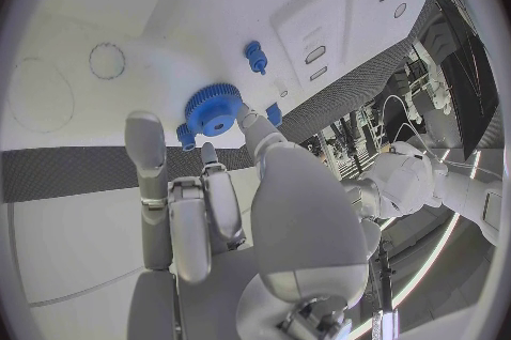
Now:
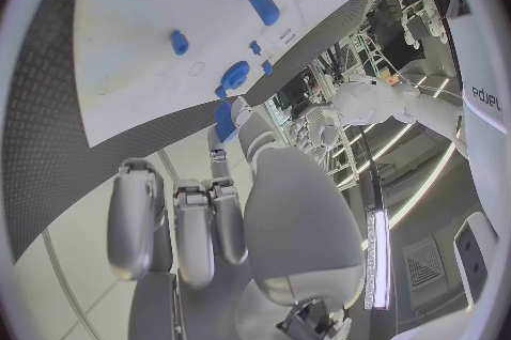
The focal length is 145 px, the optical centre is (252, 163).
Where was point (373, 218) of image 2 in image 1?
[379, 320]
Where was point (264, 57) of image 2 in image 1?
[272, 91]
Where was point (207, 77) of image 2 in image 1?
[150, 96]
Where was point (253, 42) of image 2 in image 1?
[254, 43]
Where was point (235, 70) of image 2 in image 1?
[210, 96]
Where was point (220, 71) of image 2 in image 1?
[179, 90]
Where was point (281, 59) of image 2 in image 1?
[295, 111]
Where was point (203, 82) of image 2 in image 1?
[143, 105]
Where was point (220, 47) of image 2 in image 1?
[164, 14]
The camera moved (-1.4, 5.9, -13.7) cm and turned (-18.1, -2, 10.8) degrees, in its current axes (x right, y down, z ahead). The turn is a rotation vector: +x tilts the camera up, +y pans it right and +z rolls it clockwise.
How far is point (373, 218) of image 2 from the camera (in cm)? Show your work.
In image 1: (379, 320)
Lens distortion: too large to triangulate
Depth ≈ 53.5 cm
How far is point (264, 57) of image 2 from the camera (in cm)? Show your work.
In image 1: (272, 91)
Lens distortion: too large to triangulate
Depth ≈ 28.3 cm
